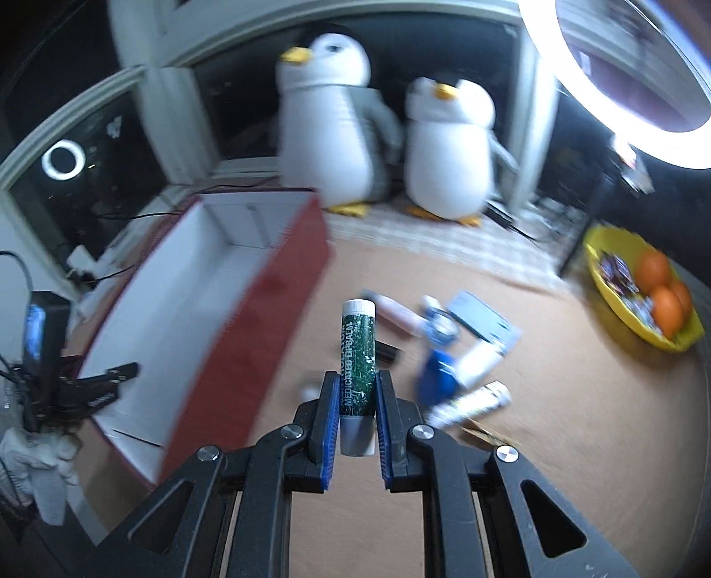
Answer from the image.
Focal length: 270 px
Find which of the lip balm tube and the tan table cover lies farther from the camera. The tan table cover lies farther out.
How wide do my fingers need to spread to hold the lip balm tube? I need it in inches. I'd estimate 0.6 inches.
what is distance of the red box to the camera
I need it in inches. I'd say 8.1 inches.
